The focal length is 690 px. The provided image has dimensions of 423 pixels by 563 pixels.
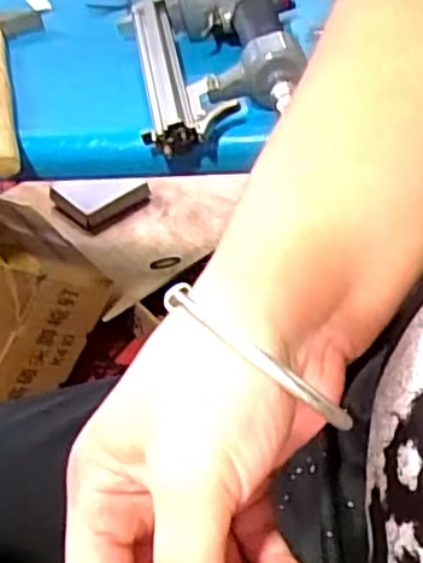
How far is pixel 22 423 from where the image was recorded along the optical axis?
1.392 feet

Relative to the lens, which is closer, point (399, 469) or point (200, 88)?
point (399, 469)

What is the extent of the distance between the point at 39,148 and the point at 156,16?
7.66 inches

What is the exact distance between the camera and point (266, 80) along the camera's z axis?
600 millimetres

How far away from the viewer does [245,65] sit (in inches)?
23.68

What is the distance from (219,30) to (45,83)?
7.03 inches

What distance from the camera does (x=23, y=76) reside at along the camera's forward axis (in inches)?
28.79

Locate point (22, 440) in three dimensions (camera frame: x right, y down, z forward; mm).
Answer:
(-114, 97, 417)

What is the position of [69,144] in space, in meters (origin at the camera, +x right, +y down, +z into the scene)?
(-0.124, -0.117, 0.637)

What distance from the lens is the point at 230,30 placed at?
702mm

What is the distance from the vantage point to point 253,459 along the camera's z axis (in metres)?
0.180

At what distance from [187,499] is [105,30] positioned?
2.307 ft

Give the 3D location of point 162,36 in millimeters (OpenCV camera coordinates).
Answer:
(-47, -237, 723)

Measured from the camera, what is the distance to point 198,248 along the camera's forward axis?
108.6 cm

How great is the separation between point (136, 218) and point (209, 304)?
98.6 centimetres

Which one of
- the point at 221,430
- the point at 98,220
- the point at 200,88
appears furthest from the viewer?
the point at 98,220

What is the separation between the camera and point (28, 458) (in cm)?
41.3

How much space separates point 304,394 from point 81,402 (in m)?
0.267

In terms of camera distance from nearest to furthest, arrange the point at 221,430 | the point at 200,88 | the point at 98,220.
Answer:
the point at 221,430
the point at 200,88
the point at 98,220

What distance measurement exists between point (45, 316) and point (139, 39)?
0.373 meters

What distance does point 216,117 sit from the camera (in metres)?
0.586
